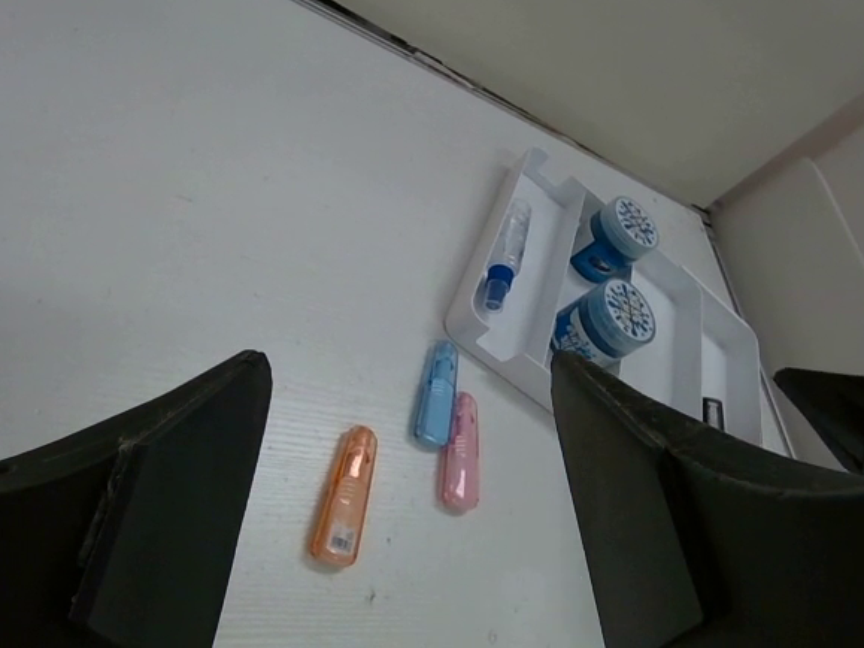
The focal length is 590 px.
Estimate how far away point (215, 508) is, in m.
0.112
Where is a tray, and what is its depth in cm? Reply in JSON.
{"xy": [691, 347], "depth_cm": 62.1}
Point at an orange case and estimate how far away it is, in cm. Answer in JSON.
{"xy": [342, 496], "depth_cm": 33.9}
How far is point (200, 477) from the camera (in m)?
0.105
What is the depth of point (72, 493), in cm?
6.8
